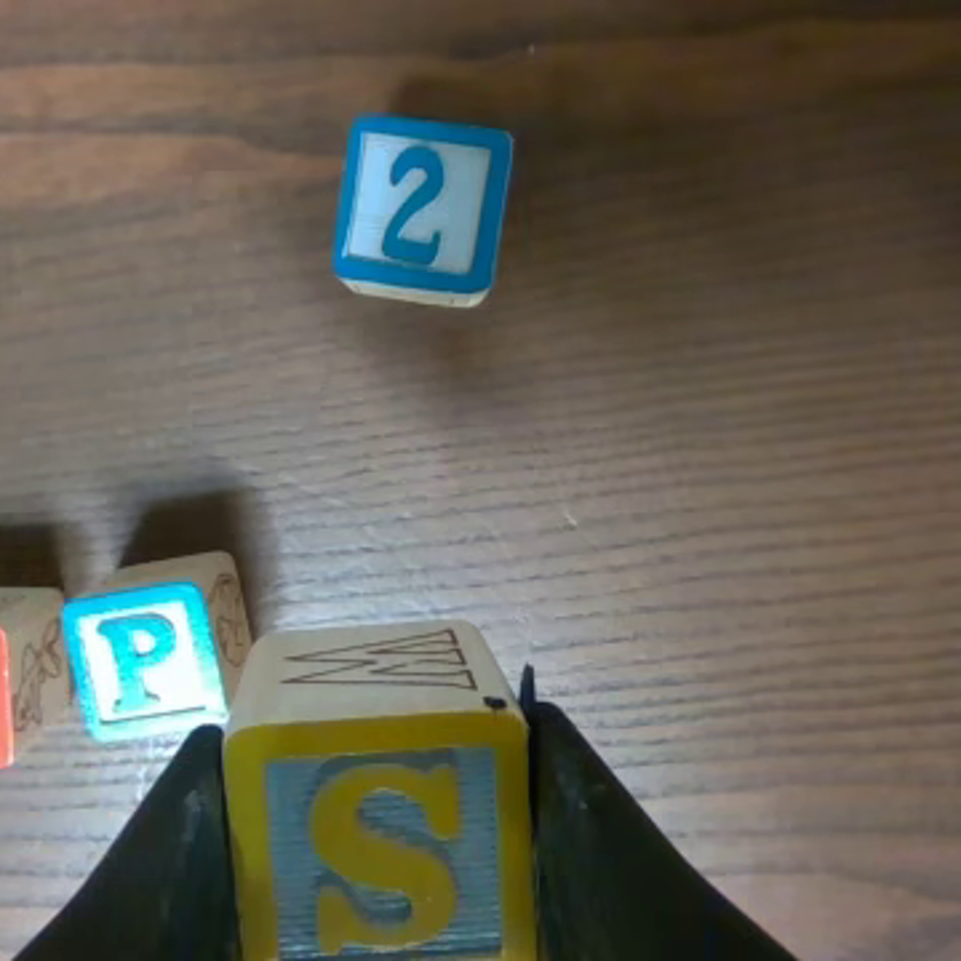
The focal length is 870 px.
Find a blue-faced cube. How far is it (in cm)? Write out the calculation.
Position in the image: (425, 169)
Endpoints: (408, 300), (433, 123)
Size in the image = √((433 - 408)² + (300 - 123)²) = 179 px
True size ≈ 3.2 cm
Distance from the camera = focal length · true size / size in the image = 870 · 3.2 / 179 = 15.6 cm
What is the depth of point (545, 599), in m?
0.192
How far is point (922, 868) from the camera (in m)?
0.191
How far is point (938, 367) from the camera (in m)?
0.179
